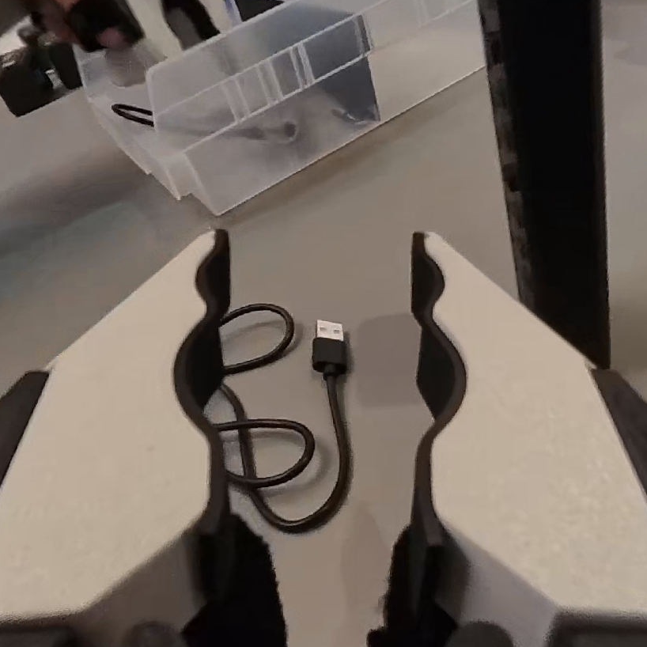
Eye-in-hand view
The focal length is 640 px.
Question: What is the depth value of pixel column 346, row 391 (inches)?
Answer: 10.4 in.

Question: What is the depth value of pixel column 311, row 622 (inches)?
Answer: 7.8 in.

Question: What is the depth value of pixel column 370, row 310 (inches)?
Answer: 11.7 in.

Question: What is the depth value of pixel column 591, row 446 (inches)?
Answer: 3.2 in.

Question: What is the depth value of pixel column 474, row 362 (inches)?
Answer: 3.7 in.

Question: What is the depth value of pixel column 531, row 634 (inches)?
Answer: 2.6 in.

